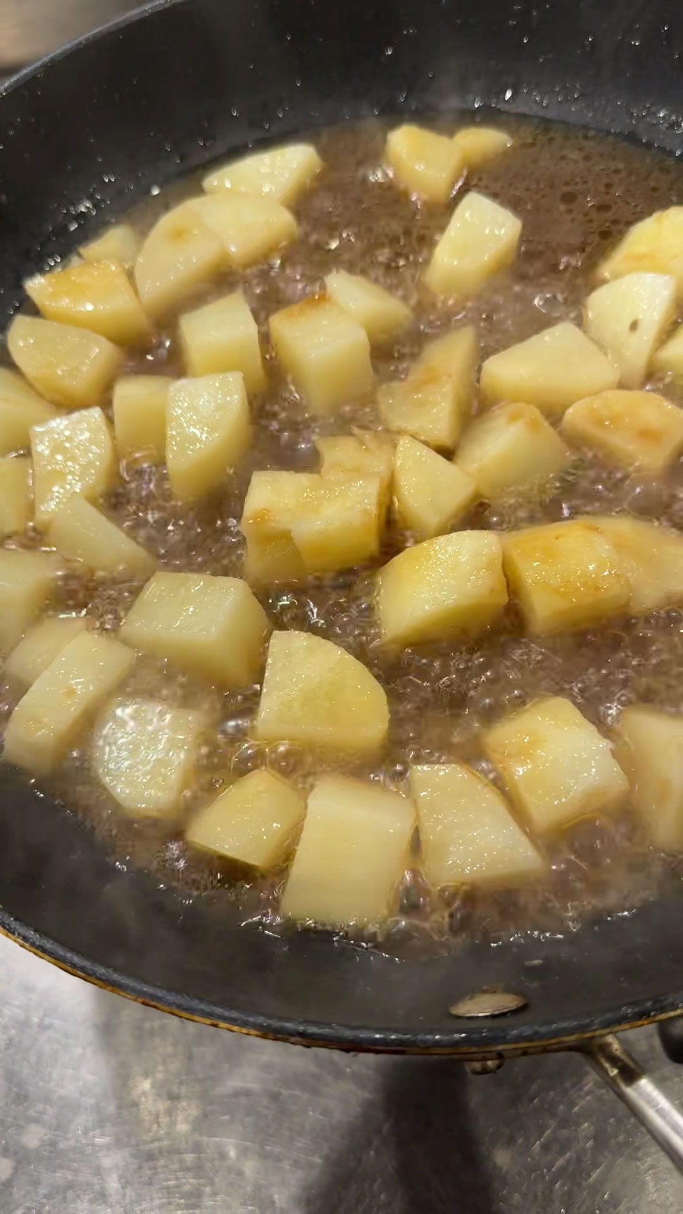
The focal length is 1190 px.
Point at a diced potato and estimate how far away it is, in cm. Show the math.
Pixel: (349, 855)
Edges: (322, 925), (375, 784)
Size in pixels = √((375 − 322)² + (925 − 784)²) = 151 px
Physical size ≈ 3.3 cm
Distance from the camera = focal length × physical size / size in pixels = 1190 × 3.3 / 151 = 26.0 cm
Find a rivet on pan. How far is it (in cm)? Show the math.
Pixel: (487, 1004)
Edges: (449, 1008), (527, 1001)
Size in pixels = √((527 − 449)² + (1008 − 1001)²) = 78 px
Physical size ≈ 1.6 cm
Distance from the camera = focal length × physical size / size in pixels = 1190 × 1.6 / 78 = 24.4 cm
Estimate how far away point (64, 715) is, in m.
0.283
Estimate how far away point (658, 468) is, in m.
0.314
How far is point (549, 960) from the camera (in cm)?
25.5
